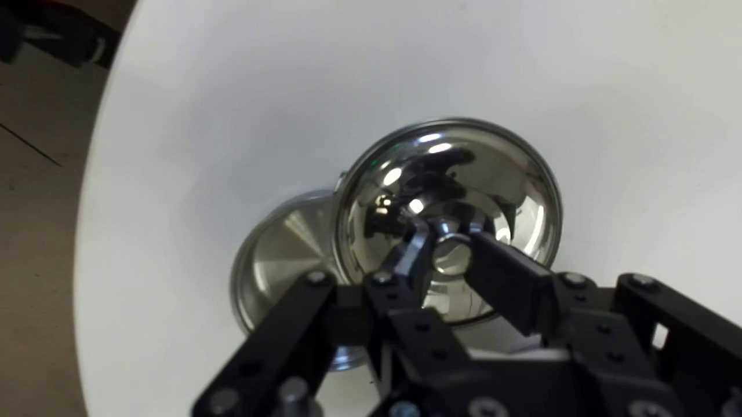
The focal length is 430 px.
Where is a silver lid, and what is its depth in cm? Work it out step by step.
Location: (449, 164)
Opposite edges: (348, 171), (553, 258)
Size in pixels = √((553 − 348)² + (258 − 171)²) = 223 px
True size ≈ 9.6 cm
Depth = focal length × true size / size in pixels = 430 × 9.6 / 223 = 18.5 cm
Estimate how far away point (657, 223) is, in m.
0.285
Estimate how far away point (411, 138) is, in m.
0.172
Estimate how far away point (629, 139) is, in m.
0.266
